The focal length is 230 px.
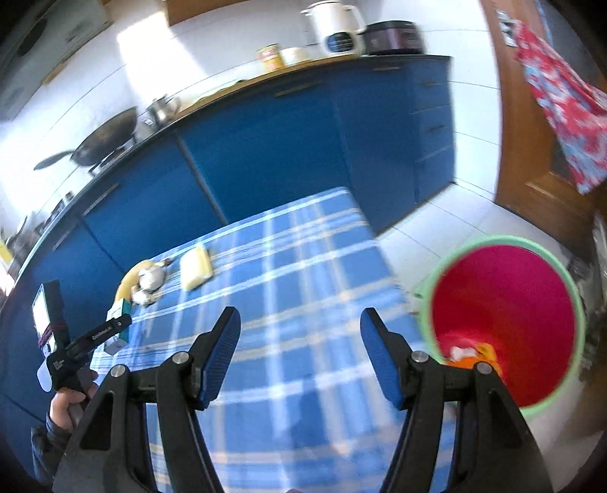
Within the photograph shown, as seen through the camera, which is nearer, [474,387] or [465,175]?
[474,387]

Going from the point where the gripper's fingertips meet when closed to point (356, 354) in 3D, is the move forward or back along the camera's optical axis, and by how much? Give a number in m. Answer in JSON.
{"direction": "forward", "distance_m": 0.068}

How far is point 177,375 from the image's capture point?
6.1 cm

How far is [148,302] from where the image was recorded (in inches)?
13.30

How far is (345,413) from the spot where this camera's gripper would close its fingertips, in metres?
0.110

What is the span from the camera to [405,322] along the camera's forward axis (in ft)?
0.664

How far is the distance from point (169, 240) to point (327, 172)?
0.561m

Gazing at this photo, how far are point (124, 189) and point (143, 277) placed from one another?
1.038 feet

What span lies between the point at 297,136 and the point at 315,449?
2.377 feet

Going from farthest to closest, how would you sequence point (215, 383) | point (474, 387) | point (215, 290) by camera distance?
point (215, 290), point (215, 383), point (474, 387)

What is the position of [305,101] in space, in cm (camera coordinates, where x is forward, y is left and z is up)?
(60.0, -1.2, 45.2)

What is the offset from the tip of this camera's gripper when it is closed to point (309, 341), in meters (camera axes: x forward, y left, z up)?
(0.092, -0.007, -0.054)

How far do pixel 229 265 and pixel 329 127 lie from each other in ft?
1.876

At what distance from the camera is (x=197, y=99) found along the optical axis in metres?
0.825

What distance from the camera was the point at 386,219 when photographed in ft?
3.371

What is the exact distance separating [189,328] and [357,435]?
24.9cm

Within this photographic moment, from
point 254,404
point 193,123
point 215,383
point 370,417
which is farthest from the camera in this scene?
point 193,123

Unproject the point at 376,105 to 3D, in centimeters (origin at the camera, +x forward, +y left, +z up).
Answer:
(70.2, -27.3, 53.6)

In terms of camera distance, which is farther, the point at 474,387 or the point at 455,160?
the point at 455,160

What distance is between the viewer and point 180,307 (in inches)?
12.54

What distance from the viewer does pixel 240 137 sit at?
0.578 meters

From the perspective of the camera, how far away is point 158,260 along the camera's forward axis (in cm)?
45.3

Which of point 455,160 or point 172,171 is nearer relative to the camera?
point 172,171

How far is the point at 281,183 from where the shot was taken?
710 millimetres

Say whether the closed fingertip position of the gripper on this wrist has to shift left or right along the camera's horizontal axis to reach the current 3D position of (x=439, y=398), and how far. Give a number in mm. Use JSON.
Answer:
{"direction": "right", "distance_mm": 40}

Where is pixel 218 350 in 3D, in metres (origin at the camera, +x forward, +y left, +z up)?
(0.082, 0.033, -0.039)

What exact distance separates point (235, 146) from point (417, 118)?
78.3cm
